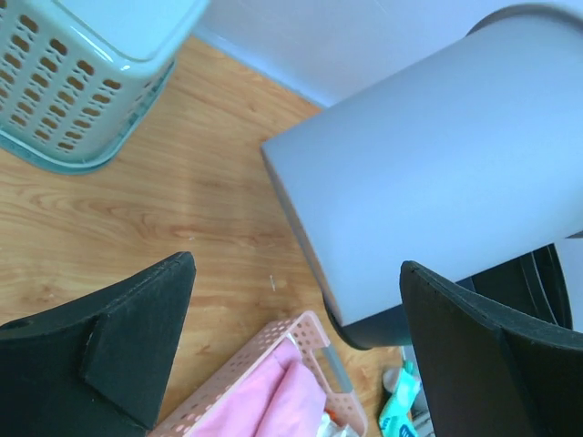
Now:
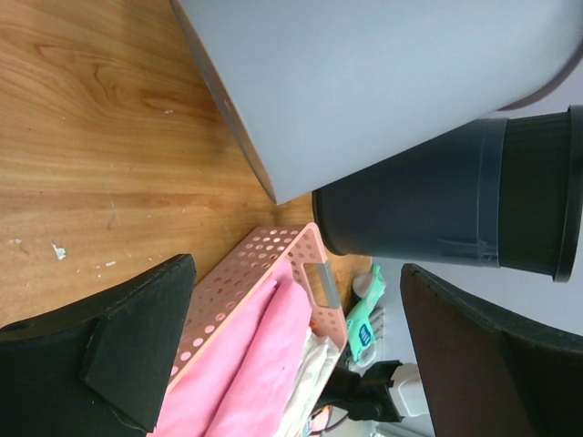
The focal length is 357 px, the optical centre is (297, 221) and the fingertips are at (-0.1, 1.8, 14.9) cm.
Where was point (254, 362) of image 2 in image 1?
[266, 435]
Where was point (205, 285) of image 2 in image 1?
[223, 369]
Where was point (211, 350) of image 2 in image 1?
[223, 419]
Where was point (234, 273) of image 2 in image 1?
[245, 357]
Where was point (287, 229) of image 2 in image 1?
[290, 319]
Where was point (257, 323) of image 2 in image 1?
[267, 402]
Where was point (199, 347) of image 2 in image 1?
[209, 409]
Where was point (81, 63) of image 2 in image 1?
[133, 214]
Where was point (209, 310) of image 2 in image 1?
[221, 385]
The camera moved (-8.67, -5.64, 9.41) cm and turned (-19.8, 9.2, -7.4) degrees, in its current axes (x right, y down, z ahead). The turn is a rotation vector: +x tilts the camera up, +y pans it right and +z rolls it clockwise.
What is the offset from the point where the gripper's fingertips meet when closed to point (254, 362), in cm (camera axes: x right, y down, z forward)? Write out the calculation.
Same point in image 1: (266, 435)
Lens distortion: small
With the camera's turn undone = (266, 435) rotated by (19.8, -9.2, 7.4) degrees = (197, 287)
Disparity in y = 287 - 362 = -75 px
Pixels from centre = 287 - 221 = 66 px
Depth = (focal length · move down - pixels from centre · move ahead) / disparity = (357 · (-5.64) - 66 · 9.41) / (-75) = (-2013.48 - 621.06) / (-75) = -2634.54 / (-75) = 35.1 cm
Right of the camera = (x - centre x) · depth / focal length = (254 - 297) · 35.1 / 357 = -4.2 cm
Down from the camera = (y - centre y) · depth / focal length = (362 - 221) · 35.1 / 357 = 13.9 cm
Offset = (right, down, depth) - fingertips = (-4.2, 13.9, 35.1) - (-0.1, 1.8, 14.9) = (-4.1, 12.1, 20.2) cm
Between the fingers? no
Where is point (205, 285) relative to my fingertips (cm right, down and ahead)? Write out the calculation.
Same point in image 1: (223, 369)
Lens distortion: small
With the camera's turn undone = (223, 369) rotated by (19.8, -9.2, 7.4) degrees = (158, 228)
Disparity in y = 228 - 285 = -57 px
Pixels from centre = 228 - 221 = 7 px
Depth = (focal length · move down - pixels from centre · move ahead) / disparity = (357 · (-5.64) - 7 · 9.41) / (-57) = (-2013.48 - 65.87) / (-57) = -2079.35 / (-57) = 36.5 cm
Right of the camera = (x - centre x) · depth / focal length = (205 - 297) · 36.5 / 357 = -9.4 cm
Down from the camera = (y - centre y) · depth / focal length = (285 - 221) · 36.5 / 357 = 6.5 cm
Offset = (right, down, depth) - fingertips = (-9.4, 6.5, 36.5) - (-0.1, 1.8, 14.9) = (-9.3, 4.7, 21.6) cm
Between the fingers? no
